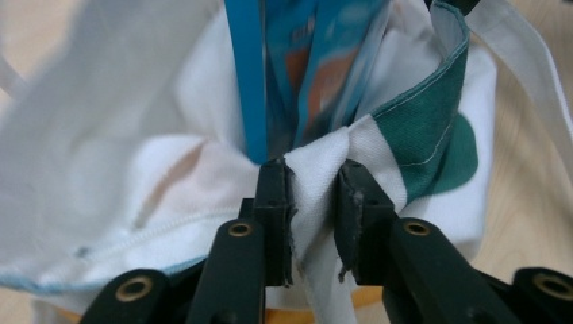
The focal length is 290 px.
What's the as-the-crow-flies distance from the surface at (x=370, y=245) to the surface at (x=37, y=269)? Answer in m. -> 0.152 metres
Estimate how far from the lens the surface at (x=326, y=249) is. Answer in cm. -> 9.3 centimetres
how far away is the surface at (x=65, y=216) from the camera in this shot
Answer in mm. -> 161 millimetres
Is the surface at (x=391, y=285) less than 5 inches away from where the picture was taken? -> Yes
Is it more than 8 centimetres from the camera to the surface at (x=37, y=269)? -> Yes
